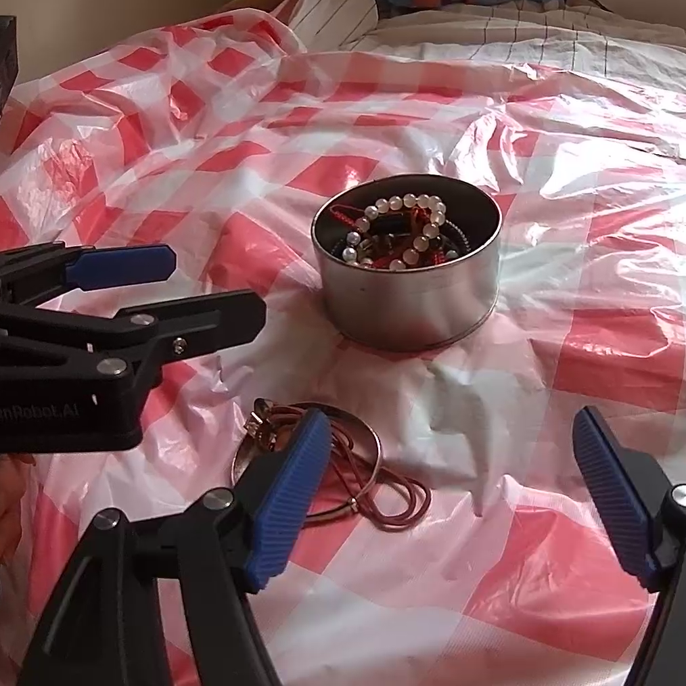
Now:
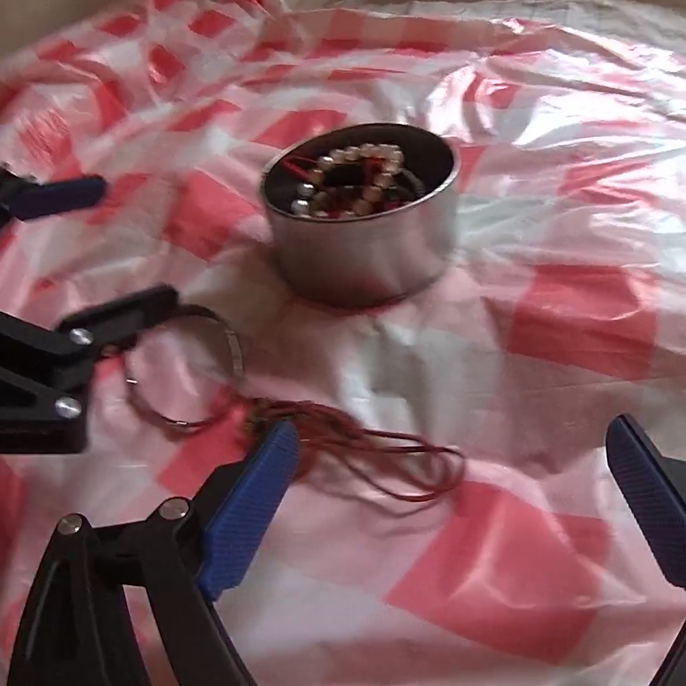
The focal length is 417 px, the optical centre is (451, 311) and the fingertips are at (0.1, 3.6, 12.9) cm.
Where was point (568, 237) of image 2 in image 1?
[600, 283]
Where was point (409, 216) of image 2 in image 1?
[460, 267]
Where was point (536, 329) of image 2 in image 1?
[579, 368]
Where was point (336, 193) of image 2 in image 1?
[379, 240]
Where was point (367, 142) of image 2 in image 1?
[408, 192]
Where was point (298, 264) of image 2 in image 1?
[351, 311]
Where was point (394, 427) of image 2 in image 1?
[455, 461]
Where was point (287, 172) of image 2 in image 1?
[334, 220]
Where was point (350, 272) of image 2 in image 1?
[403, 319]
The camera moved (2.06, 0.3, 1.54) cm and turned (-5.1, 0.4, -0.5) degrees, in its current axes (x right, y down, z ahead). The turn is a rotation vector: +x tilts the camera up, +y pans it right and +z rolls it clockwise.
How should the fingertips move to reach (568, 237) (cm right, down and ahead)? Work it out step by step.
In image 1: (600, 283)
Lens distortion: too large to triangulate
Estimated depth ≈ 19.3 cm
Right of the camera ≈ 5.7 cm
Down from the camera ≈ -3.5 cm
From the fingertips = (right, down, depth) - fingertips = (5.7, -3.5, 19.3) - (0.1, 3.6, 12.9) = (5.6, -7.1, 6.4) cm
Would closing now pinch that exact spot? no
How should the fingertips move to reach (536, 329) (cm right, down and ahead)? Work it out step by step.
In image 1: (579, 368)
Lens distortion: too large to triangulate
Estimated depth ≈ 15.7 cm
Right of the camera = (x - centre x) × depth / focal length = (536 - 451) × 15.7 / 417 = 3.2 cm
Down from the camera = (y - centre y) × depth / focal length = (329 - 311) × 15.7 / 417 = 0.7 cm
From the fingertips = (right, down, depth) - fingertips = (3.2, 0.7, 15.7) - (0.1, 3.6, 12.9) = (3.1, -2.9, 2.8) cm
Would closing now pinch that exact spot? no
